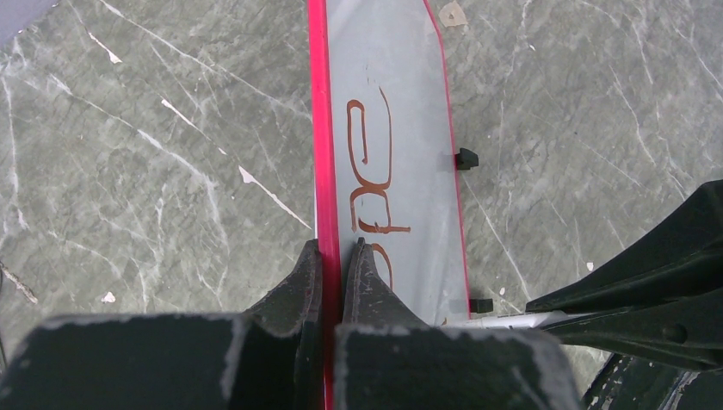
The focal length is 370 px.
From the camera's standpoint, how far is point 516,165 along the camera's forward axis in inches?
16.56

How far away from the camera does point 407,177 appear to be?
0.216 m

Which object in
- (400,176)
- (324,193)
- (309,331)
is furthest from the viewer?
(400,176)

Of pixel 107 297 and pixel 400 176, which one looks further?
pixel 107 297

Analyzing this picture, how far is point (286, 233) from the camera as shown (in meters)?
0.384

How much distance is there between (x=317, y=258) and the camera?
0.392ft

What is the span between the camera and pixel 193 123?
15.50 inches

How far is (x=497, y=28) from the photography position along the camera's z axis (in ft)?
1.466

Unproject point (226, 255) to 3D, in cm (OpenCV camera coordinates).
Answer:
(-13.7, 5.1, 37.6)

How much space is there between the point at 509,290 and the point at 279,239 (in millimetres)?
250

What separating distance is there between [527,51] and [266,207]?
357 millimetres

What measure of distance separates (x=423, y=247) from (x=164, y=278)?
27.5cm

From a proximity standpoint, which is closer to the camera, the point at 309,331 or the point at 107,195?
the point at 309,331

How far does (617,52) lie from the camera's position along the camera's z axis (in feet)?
1.499

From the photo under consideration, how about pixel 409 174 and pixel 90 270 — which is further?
pixel 90 270

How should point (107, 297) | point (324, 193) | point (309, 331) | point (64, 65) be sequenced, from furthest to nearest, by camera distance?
point (64, 65) → point (107, 297) → point (324, 193) → point (309, 331)

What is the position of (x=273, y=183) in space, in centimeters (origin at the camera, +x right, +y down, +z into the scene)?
(-9.3, -2.3, 39.2)

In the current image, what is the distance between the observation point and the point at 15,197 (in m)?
0.365

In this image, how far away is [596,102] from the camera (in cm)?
44.3

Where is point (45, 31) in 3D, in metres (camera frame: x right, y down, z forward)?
(-0.340, -0.186, 0.395)

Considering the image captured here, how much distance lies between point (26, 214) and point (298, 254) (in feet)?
0.894

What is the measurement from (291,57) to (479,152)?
23.7 centimetres

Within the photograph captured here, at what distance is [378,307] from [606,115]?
0.478 meters
